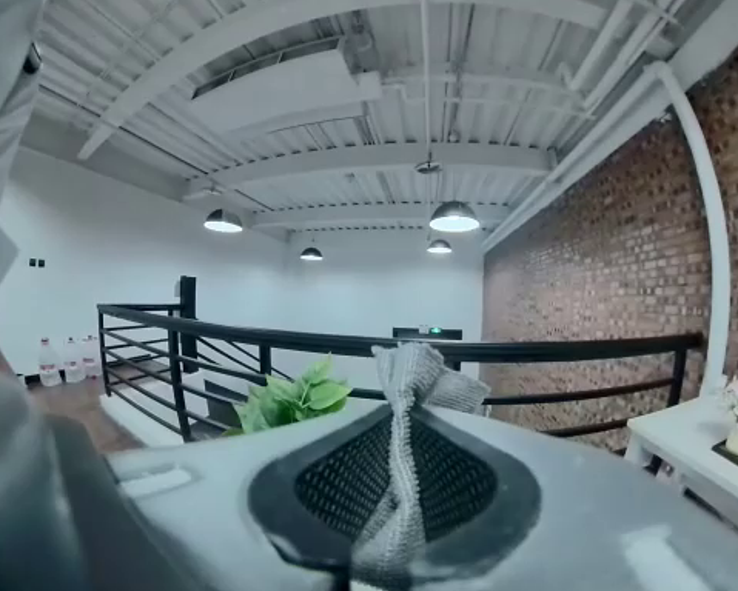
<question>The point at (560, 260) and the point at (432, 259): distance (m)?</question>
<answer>3.792 m</answer>
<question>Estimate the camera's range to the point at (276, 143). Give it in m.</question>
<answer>I'd say 2.652 m.</answer>
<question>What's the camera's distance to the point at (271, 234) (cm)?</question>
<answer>Roughly 607.1 cm from the viewpoint.</answer>
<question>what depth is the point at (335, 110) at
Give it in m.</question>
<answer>It's 1.676 m away.</answer>
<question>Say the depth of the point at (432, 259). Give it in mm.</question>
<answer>5912 mm, roughly.</answer>
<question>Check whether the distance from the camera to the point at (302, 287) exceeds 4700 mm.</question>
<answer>yes</answer>
